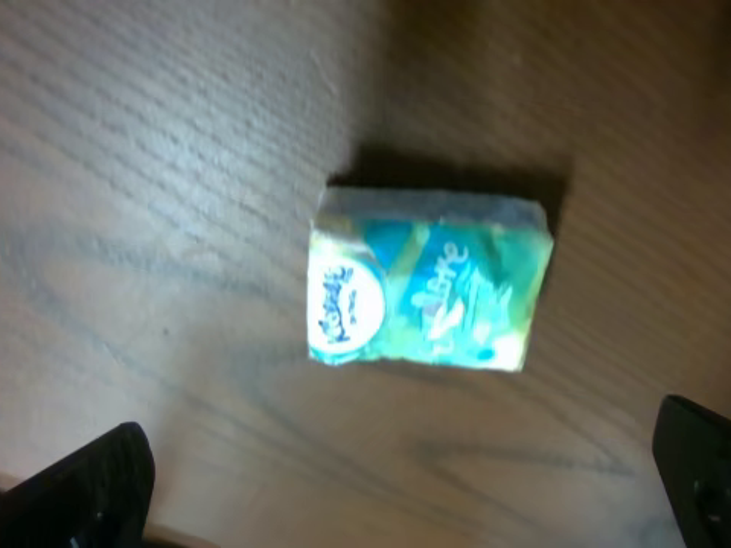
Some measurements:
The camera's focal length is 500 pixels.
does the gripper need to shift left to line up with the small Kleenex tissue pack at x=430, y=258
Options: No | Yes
No
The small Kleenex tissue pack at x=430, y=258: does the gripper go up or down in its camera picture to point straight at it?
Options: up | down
up
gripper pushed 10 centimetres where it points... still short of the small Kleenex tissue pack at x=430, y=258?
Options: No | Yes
No
